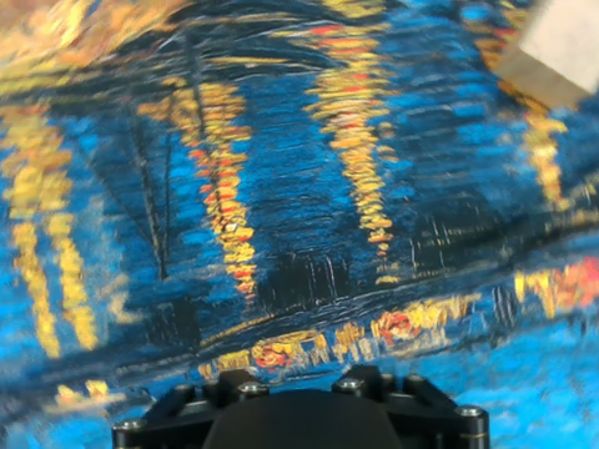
<question>Give me the depth of point (x=386, y=202).
(a) 2.84 m (b) 1.53 m (c) 0.82 m (d) 0.44 m</question>
<answer>d</answer>
<question>Q: distance between point (x=427, y=318) and point (x=589, y=407)?
(a) 0.15 m (b) 0.22 m</question>
<answer>a</answer>
<question>Looking at this photo, what's the depth of point (x=306, y=332)?
(a) 0.94 m (b) 0.44 m (c) 0.21 m</question>
<answer>b</answer>
<question>Let me know the depth of point (x=589, y=407).
(a) 0.12 m (b) 0.23 m (c) 0.06 m (d) 0.44 m</question>
<answer>d</answer>
<question>distance from point (x=504, y=76) to point (x=386, y=202)?
(a) 0.22 m (b) 0.13 m (c) 0.35 m (d) 0.08 m</question>
<answer>b</answer>
<question>how far apart point (x=100, y=334) and point (x=306, y=332)
(a) 0.09 m (b) 0.54 m (c) 0.16 m (d) 0.30 m</question>
<answer>c</answer>
